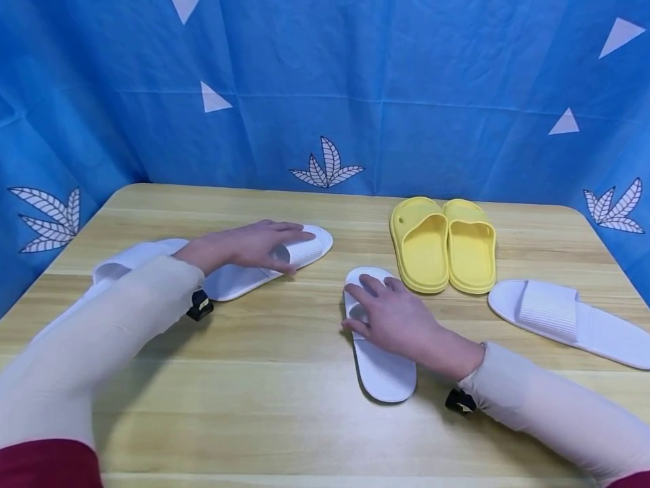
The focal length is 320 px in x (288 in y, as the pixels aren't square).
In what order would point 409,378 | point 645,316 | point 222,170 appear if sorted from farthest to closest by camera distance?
point 222,170, point 645,316, point 409,378

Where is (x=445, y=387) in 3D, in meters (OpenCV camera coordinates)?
(0.158, 0.210, 0.404)

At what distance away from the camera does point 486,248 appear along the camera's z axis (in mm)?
545

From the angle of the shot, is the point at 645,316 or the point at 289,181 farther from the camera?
the point at 289,181

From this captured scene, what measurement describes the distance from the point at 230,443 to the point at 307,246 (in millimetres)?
306

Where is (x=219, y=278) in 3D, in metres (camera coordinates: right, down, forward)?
(-0.167, 0.061, 0.538)

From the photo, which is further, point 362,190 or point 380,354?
point 362,190

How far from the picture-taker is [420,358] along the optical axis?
354 millimetres

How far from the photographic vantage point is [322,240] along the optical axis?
57.0 centimetres

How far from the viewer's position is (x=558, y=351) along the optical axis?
437 mm

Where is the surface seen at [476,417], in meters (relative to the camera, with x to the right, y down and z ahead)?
(0.189, 0.240, 0.379)

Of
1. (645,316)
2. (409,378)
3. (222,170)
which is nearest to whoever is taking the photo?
(409,378)

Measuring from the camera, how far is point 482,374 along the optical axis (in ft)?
1.031

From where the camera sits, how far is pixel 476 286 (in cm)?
51.0

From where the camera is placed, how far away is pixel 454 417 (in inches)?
15.07

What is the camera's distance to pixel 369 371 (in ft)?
1.360

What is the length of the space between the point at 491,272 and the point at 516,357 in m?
0.228

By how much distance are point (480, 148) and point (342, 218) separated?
1.009 feet

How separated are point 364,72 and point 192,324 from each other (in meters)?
0.510

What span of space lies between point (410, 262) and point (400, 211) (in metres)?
0.140

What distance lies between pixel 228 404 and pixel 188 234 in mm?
347

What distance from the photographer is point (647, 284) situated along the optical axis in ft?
1.646

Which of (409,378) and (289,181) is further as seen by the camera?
(289,181)
